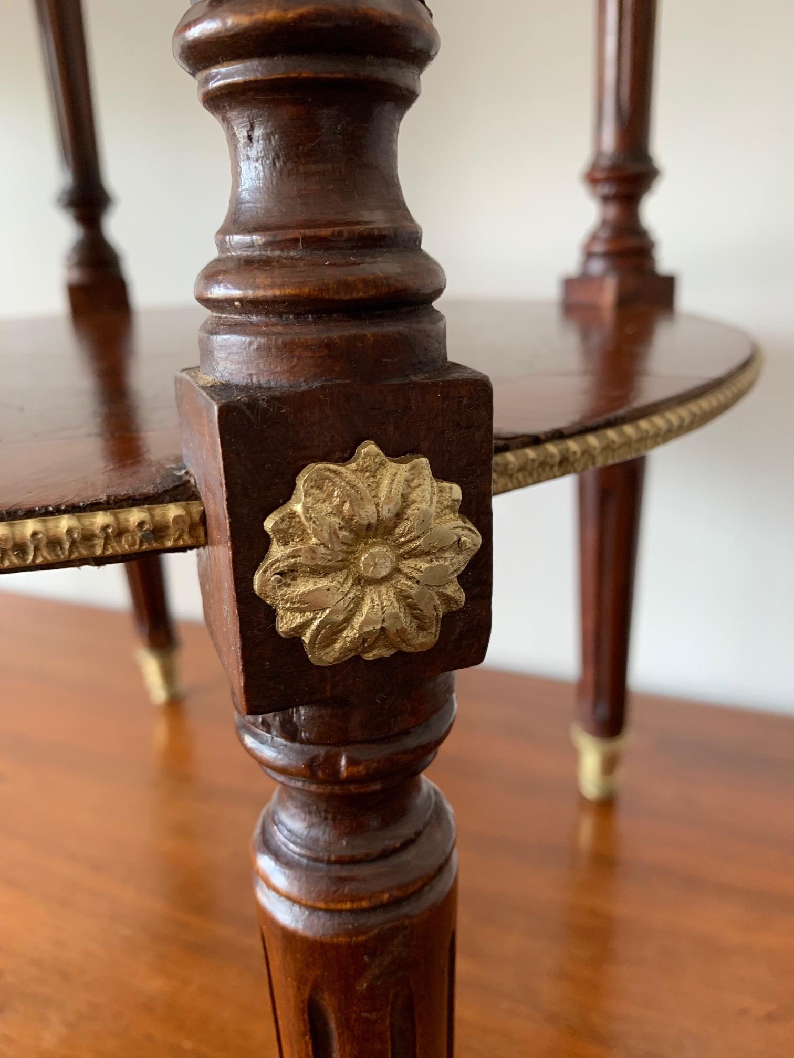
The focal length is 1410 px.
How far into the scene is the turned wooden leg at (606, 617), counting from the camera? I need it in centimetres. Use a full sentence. Relative to the camera, the turned wooden leg at (606, 617) sits at a depth of 44.3 centimetres.
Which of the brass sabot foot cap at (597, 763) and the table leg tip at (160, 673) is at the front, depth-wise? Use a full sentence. Of the brass sabot foot cap at (597, 763) and the table leg tip at (160, 673), the one in front from the camera's view is the brass sabot foot cap.
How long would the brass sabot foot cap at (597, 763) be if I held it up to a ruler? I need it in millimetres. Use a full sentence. The span of the brass sabot foot cap at (597, 763) along its longest direction is 22 millimetres.
